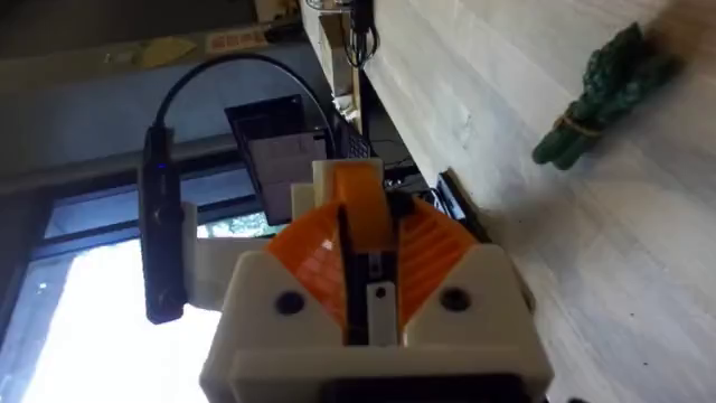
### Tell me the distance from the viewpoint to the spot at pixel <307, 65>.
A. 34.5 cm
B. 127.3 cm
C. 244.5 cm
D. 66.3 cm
C

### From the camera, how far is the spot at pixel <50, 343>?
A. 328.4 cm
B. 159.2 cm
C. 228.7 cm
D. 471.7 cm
C

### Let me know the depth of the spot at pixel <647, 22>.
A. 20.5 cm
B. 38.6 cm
A

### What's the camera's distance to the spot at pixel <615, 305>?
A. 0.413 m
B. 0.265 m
B

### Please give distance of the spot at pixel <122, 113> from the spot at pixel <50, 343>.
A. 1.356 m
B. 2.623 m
A

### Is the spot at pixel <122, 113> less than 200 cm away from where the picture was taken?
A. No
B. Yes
A

